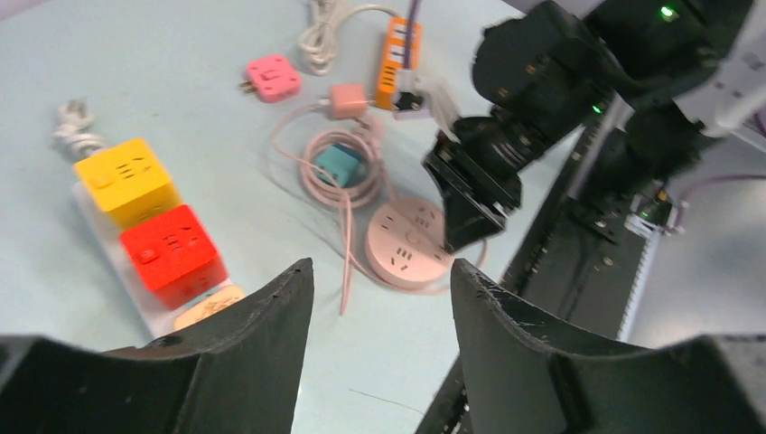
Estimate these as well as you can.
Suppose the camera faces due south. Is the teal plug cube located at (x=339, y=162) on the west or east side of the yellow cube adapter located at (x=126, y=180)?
West

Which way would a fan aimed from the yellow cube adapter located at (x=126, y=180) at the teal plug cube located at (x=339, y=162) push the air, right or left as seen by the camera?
Right

